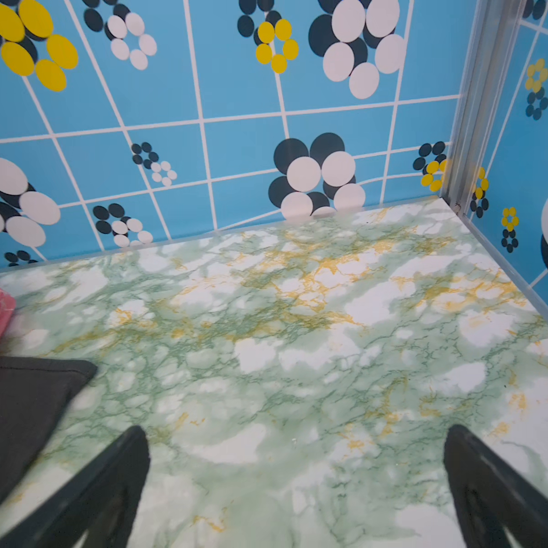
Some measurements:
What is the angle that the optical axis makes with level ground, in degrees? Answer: 43
